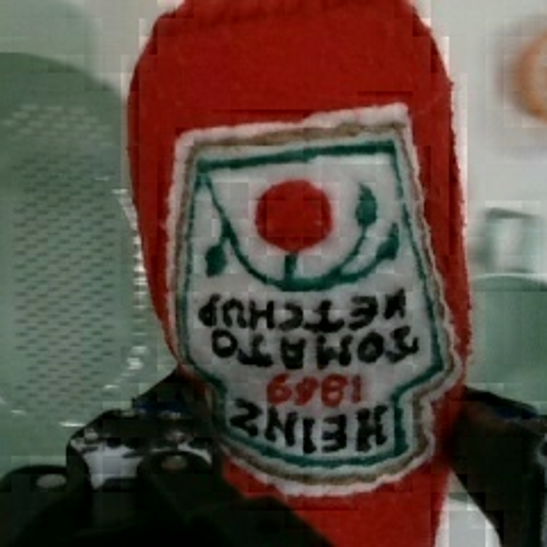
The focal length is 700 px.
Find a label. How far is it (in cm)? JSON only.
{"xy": [308, 311], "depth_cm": 12.1}
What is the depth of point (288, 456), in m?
0.127
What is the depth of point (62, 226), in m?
0.390
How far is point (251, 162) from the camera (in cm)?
11.7
